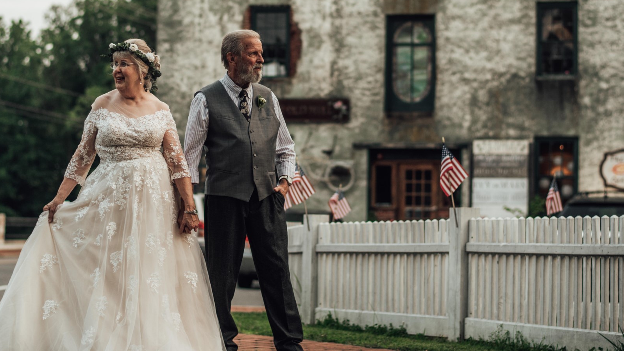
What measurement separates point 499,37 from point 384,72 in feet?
9.20

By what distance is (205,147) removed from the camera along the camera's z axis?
5.75 metres

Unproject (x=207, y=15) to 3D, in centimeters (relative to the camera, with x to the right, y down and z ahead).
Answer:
(-259, -394, 2044)

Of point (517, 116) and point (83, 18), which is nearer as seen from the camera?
point (517, 116)

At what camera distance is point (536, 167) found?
19.1 metres

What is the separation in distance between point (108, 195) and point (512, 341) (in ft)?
12.0

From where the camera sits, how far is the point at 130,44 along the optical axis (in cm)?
560

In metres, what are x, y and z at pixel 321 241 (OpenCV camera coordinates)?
(0.10, 0.72, 9.09)

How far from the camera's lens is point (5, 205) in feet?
167

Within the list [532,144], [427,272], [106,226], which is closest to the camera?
[106,226]

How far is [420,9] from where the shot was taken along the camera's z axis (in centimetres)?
1972

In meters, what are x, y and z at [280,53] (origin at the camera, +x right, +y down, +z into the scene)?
(-0.76, -2.98, 20.22)

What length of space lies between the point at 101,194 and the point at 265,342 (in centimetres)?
229

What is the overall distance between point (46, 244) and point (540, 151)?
1568cm

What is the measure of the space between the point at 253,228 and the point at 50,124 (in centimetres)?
4654

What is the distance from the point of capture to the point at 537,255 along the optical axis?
23.0 ft

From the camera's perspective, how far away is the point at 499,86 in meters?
19.4

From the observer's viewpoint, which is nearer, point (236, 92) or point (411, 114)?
point (236, 92)

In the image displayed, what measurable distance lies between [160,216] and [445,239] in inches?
126

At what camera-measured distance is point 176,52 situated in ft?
67.4

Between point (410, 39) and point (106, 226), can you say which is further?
point (410, 39)

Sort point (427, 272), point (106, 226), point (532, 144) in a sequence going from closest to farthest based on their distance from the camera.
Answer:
point (106, 226) → point (427, 272) → point (532, 144)

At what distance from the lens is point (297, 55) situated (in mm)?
20035
